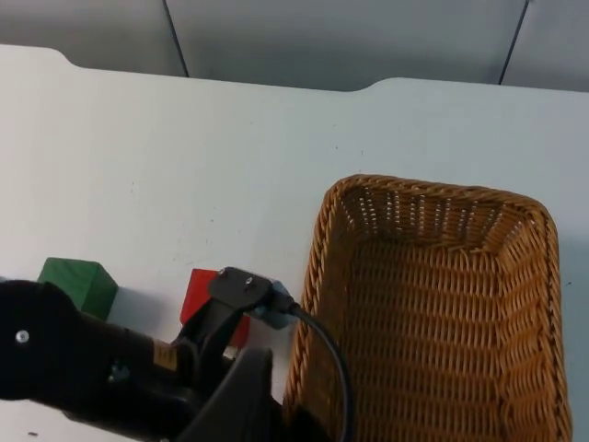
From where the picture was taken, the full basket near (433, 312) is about 19.7 inches away.
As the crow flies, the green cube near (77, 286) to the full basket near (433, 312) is 12.2 inches.
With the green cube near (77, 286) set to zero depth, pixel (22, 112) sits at 7.5 inches.
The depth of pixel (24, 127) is 26.0 inches.
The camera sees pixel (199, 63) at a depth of 29.2 inches.
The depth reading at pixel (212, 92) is 26.4 inches.
